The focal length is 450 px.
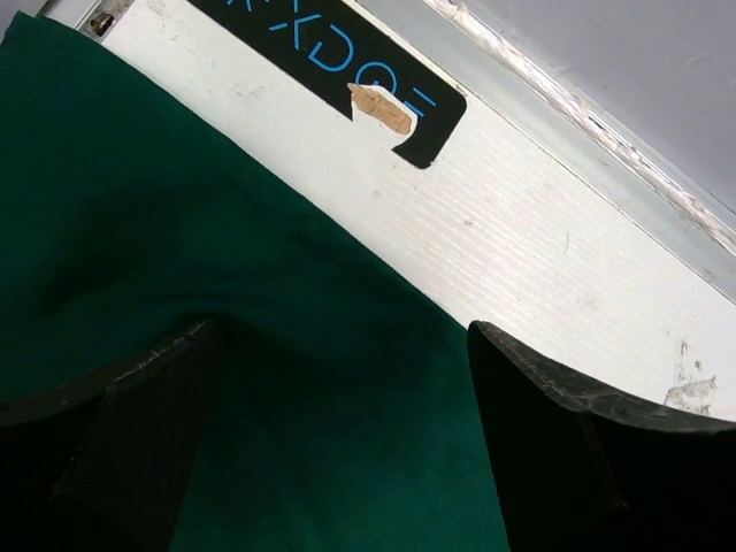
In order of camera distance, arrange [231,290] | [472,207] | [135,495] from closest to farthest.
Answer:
[135,495]
[231,290]
[472,207]

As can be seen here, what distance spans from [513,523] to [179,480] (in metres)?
0.08

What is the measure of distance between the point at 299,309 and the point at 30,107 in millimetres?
102

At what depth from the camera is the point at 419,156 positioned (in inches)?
6.57

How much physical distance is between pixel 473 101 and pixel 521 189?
0.04 metres

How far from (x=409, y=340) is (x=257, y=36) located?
4.67 inches

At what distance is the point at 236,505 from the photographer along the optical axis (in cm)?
14.6

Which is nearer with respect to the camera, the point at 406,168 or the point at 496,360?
the point at 496,360

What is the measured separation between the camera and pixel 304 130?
158 mm

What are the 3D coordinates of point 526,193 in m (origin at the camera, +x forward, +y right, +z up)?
(0.177, 0.065, 0.034)

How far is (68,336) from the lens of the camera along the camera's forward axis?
13.7 cm

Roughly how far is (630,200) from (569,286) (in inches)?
2.12

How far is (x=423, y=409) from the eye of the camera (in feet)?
0.53

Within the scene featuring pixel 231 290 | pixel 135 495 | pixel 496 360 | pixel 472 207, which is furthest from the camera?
pixel 472 207

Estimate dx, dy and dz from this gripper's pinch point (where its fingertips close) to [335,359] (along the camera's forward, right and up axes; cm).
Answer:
(0.3, -0.3, -1.0)

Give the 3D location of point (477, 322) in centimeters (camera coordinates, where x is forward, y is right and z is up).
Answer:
(14.2, 3.7, -1.3)

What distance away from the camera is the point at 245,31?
15.4 cm

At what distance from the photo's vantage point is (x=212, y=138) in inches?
5.83

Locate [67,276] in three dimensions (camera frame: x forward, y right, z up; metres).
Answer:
(0.136, -0.089, 0.001)

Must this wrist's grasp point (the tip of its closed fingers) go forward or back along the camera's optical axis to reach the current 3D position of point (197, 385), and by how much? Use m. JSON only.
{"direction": "back", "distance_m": 0.021}

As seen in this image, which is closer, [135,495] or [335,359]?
[135,495]

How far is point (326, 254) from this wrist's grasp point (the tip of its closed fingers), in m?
0.03

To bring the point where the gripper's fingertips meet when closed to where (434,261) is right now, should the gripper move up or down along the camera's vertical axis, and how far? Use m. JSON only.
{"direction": "up", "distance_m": 0.024}

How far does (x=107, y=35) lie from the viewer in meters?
0.15

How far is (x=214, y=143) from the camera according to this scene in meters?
0.15

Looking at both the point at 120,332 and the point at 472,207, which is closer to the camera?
the point at 120,332
